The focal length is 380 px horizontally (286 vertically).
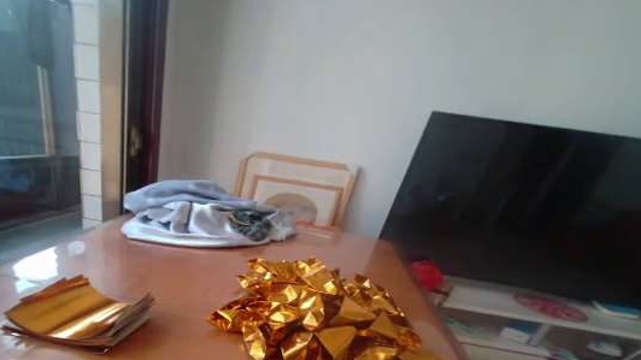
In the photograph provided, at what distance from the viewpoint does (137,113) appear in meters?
1.394

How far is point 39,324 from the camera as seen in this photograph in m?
0.386

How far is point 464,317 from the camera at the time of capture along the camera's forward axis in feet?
5.046

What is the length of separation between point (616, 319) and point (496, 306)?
18.33 inches

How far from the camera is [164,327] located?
1.527ft

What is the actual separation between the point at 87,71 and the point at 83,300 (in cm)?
128.0

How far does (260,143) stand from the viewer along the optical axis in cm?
190.4

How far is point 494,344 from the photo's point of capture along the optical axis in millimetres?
1445

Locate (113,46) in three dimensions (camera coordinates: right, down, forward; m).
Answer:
(-0.655, -0.529, 1.335)

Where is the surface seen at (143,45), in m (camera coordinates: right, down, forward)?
(-0.575, -0.543, 1.382)

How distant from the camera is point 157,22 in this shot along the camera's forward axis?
1400 mm

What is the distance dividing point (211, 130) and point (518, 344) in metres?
1.734

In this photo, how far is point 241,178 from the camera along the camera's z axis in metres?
1.717

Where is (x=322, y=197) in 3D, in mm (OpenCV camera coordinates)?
(2, 104, 1688)

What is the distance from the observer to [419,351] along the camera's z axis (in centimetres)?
46.3
